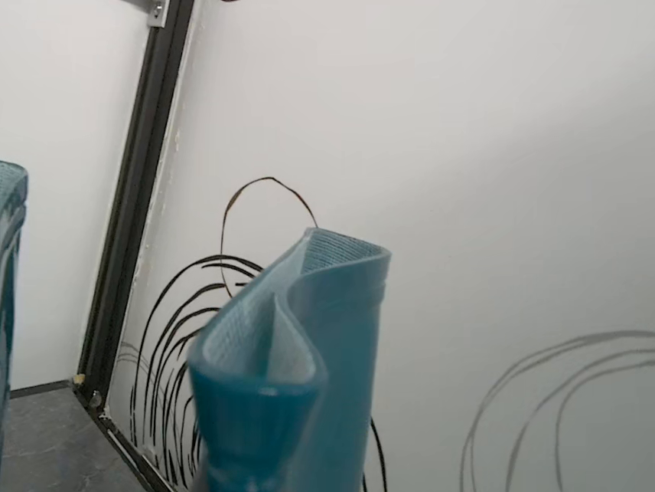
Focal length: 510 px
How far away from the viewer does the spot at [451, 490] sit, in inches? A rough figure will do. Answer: 14 inches
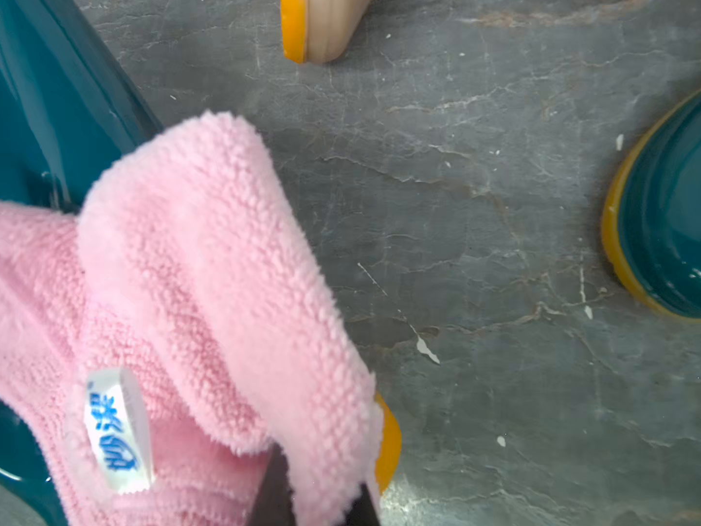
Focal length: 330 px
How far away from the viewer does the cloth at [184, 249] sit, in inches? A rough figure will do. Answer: 3 inches
